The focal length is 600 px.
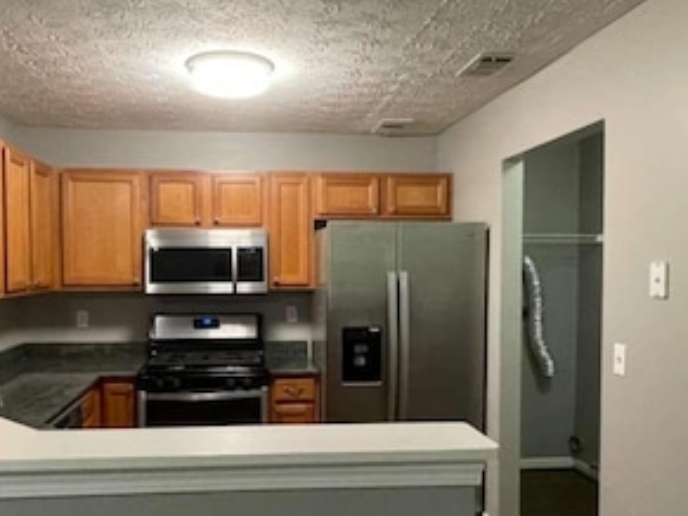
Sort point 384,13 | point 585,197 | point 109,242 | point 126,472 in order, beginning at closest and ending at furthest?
point 126,472
point 384,13
point 109,242
point 585,197

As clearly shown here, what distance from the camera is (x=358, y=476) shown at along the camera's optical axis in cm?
110

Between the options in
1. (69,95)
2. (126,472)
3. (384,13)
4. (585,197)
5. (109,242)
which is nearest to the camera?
(126,472)

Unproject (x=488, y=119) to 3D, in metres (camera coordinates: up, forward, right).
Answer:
(0.82, 3.70, 0.84)

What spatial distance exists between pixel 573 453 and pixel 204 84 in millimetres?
3964

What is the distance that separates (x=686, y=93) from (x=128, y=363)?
11.8 ft

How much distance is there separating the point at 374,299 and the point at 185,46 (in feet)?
6.02

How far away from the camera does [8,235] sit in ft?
9.57

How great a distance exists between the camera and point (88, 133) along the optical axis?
415 cm

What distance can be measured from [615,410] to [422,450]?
167cm

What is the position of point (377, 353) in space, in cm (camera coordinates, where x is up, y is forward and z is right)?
(-60, 368, 19)

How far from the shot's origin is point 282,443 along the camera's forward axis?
1.12m

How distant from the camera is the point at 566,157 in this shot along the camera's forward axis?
15.8 ft

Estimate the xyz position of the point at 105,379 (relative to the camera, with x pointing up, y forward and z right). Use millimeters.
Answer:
(-785, 3680, -1537)

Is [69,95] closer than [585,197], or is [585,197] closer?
[69,95]

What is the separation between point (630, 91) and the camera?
2391mm

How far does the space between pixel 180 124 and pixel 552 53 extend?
2389 mm

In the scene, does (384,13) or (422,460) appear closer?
(422,460)

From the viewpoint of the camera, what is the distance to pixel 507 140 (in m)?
3.45

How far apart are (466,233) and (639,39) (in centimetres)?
160

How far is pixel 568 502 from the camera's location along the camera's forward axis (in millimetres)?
4107

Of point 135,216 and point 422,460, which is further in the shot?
point 135,216

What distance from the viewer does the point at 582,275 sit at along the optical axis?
191 inches
